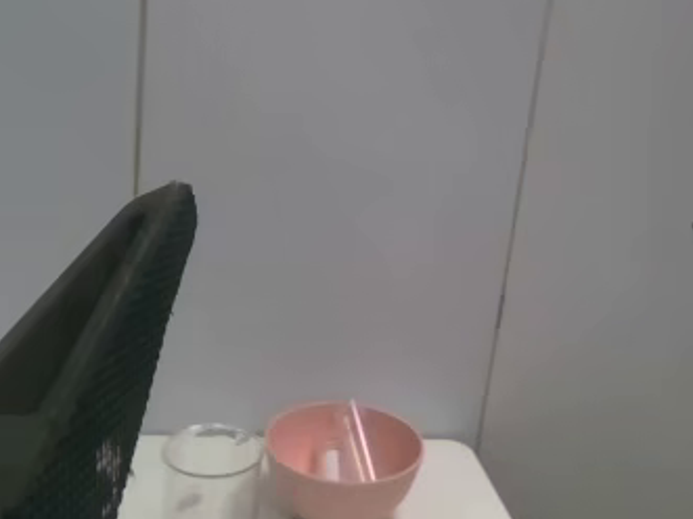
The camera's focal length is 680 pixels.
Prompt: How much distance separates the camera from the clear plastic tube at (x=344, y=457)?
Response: around 68.4 centimeters

